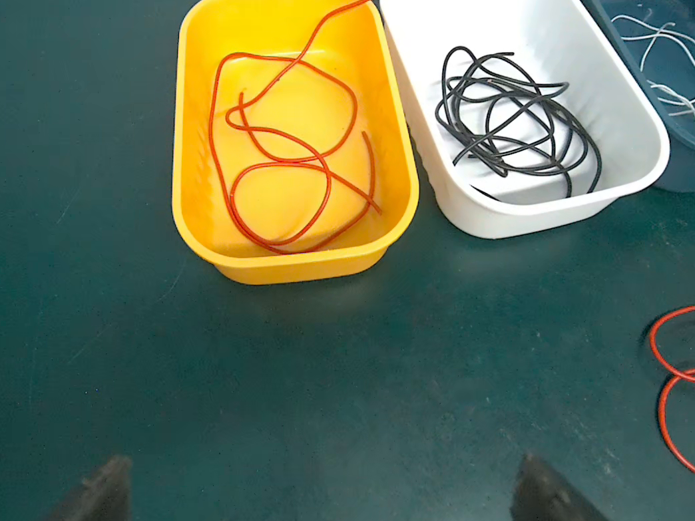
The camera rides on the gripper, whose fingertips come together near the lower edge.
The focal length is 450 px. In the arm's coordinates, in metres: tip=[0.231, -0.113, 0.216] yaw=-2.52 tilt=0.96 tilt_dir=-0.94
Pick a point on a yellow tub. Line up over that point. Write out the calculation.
Yellow tub: at (261, 20)
Where the gripper would land: (314, 490)
Gap right in the picture ≈ -0.045 m
Gap up in the picture ≈ 0.347 m
Picture right, in the arm's axes = (cos(yaw), sin(yaw)) = (cos(-2.52), sin(-2.52)) = (-0.813, -0.582)
Picture up, in the arm's axes = (-sin(yaw), cos(yaw)) = (0.582, -0.813)
Move = gap right × picture right + gap up × picture up = -0.045 × (-0.813, -0.582) + 0.347 × (0.582, -0.813) = (0.239, -0.256) m
Goal = tip + move = (0.231, -0.113) + (0.239, -0.256) = (0.470, -0.369) m
Length of the move = √(0.239² + (-0.256)²) = 0.350 m
Lined up already (within 0.02 m)? 0.350 ≥ 0.02, so no
